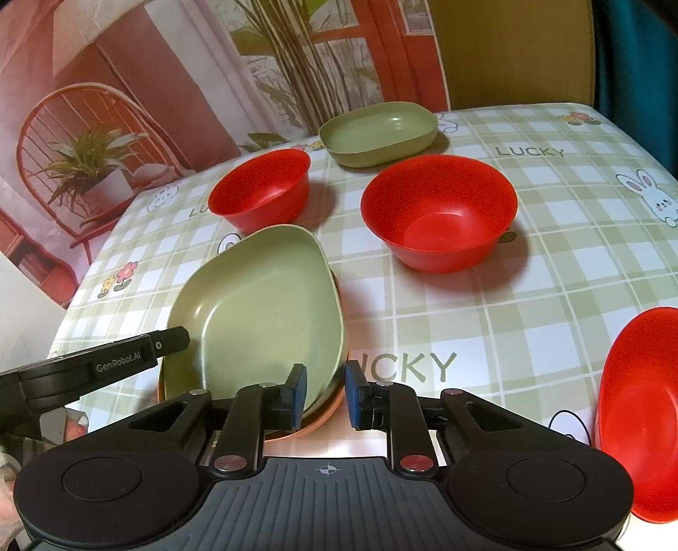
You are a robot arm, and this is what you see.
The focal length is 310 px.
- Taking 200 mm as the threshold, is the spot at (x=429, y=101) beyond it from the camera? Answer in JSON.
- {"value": true}
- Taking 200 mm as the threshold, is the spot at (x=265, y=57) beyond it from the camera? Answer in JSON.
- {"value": true}
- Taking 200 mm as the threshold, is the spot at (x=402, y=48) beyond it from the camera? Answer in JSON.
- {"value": true}
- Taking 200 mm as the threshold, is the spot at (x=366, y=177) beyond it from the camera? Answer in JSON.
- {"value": true}
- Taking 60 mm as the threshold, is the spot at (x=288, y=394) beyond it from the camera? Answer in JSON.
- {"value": true}
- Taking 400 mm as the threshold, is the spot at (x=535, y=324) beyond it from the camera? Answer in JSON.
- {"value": false}
